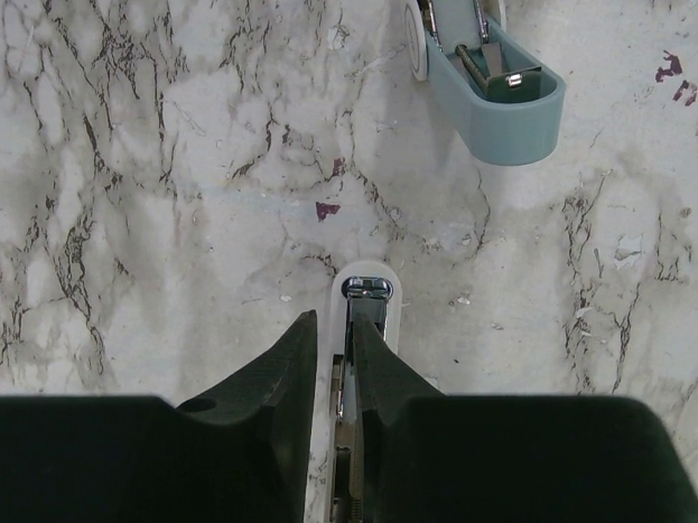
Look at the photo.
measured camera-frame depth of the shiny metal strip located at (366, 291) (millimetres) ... 160
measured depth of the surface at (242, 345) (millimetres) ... 183
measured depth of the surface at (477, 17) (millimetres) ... 137
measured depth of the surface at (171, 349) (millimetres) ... 184
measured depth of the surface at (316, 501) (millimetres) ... 197
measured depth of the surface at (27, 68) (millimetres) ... 163
